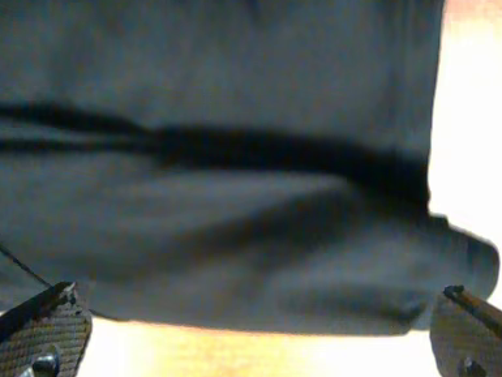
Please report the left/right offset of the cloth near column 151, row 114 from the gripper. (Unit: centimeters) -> left by 4.0 cm
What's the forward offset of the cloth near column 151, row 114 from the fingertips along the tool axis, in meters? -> approximately 0.076 m
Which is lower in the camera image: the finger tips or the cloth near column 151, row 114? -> the finger tips
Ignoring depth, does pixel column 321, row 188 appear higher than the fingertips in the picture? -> yes
